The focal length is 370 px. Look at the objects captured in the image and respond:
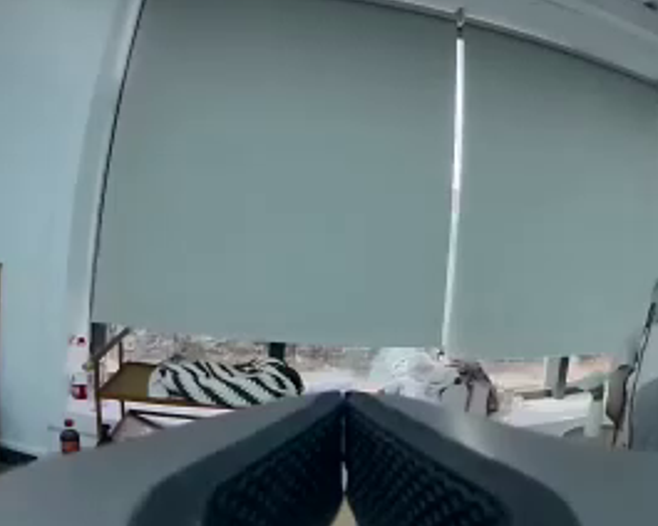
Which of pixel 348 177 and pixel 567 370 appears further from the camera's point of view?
pixel 567 370

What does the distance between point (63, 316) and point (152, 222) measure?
0.568m

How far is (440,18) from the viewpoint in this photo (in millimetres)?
1733

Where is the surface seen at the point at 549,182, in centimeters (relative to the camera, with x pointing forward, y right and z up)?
(188.1, 124.8, 43.0)

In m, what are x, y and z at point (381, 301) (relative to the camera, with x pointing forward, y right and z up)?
(1.792, 0.248, -0.187)

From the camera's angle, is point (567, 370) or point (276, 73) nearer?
point (276, 73)

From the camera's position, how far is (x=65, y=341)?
145.4cm

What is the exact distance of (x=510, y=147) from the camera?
1.832 m

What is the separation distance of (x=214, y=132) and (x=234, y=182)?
256 mm

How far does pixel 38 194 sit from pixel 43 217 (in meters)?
0.100

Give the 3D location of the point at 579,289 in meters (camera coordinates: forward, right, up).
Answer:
(1.949, 1.456, -0.188)

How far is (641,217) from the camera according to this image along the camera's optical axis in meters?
1.998

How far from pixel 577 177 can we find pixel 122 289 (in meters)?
2.505

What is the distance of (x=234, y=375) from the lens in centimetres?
128.8

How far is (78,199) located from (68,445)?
3.200 feet

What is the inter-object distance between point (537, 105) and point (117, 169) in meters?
2.261

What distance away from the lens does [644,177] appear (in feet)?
6.525

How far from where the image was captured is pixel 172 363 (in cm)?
133.2

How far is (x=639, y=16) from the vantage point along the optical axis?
161.1 centimetres

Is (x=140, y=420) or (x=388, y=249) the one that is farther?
(x=388, y=249)

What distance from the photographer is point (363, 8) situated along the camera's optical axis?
167.3cm
